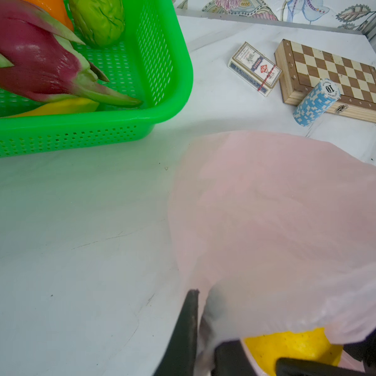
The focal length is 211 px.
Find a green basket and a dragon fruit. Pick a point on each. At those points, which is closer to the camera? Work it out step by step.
Green basket: pixel (36, 125), depth ≈ 16.2 cm
Dragon fruit: pixel (19, 55), depth ≈ 19.6 cm
Comparison: 16.2 < 19.6
Answer: green basket
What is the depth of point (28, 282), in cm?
20.6
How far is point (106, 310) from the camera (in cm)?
21.6
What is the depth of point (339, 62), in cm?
43.8
